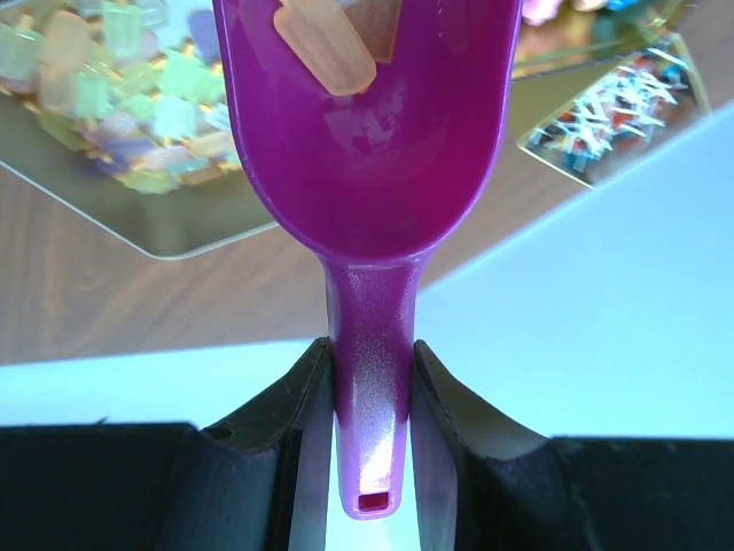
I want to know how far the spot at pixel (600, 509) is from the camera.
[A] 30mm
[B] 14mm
[A] 30mm

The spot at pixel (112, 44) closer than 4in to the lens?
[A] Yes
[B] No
[B] No

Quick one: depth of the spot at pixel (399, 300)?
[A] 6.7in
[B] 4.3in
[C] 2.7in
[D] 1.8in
[B] 4.3in

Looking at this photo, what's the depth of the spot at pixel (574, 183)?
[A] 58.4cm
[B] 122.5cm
[A] 58.4cm

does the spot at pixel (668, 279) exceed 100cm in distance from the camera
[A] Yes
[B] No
[B] No

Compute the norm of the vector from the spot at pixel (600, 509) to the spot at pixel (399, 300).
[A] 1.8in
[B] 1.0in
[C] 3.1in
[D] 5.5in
[C] 3.1in

